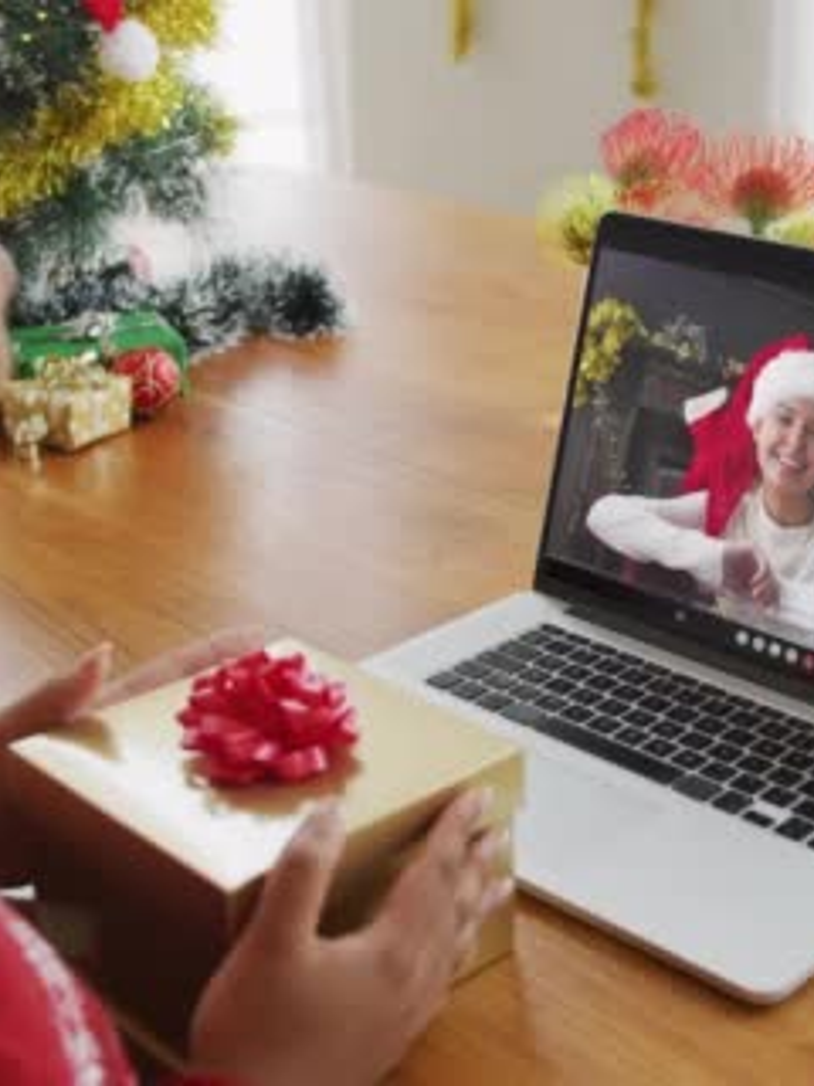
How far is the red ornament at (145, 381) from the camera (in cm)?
143.2
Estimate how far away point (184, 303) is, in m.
1.614
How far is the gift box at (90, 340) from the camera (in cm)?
144.5
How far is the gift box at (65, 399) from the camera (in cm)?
137.8
